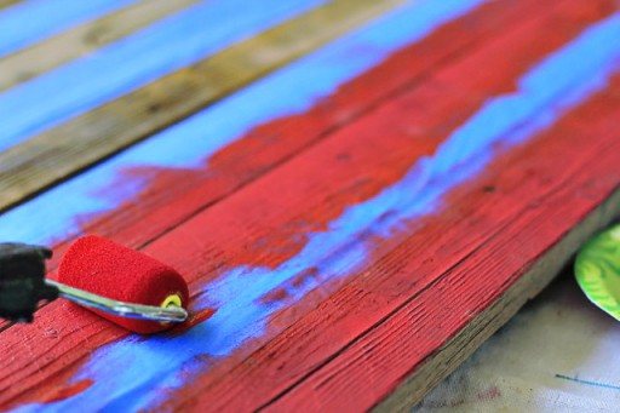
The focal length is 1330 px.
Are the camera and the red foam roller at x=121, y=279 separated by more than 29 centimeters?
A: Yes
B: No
A

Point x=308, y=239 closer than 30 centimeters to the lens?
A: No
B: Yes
A

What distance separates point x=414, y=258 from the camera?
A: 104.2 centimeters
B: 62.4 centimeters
B

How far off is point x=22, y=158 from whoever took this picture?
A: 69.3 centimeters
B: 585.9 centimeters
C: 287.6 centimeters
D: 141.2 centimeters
A

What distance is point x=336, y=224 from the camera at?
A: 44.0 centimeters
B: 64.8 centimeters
B

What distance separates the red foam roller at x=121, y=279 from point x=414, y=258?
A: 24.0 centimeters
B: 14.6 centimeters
B

